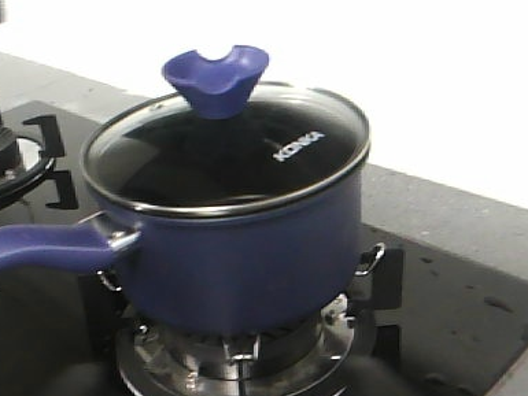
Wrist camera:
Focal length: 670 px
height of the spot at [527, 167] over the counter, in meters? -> The spot at [527, 167] is 0.034 metres above the counter.
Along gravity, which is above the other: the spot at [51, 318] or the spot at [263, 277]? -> The one that's higher is the spot at [263, 277].
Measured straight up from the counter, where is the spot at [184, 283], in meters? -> The spot at [184, 283] is 0.099 metres above the counter.
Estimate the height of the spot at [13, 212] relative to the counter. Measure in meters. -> The spot at [13, 212] is 0.000 metres above the counter.
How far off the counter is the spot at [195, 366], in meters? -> The spot at [195, 366] is 0.019 metres above the counter.
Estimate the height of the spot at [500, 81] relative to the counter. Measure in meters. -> The spot at [500, 81] is 0.103 metres above the counter.
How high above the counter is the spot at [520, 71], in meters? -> Measured up from the counter, the spot at [520, 71] is at 0.114 metres.
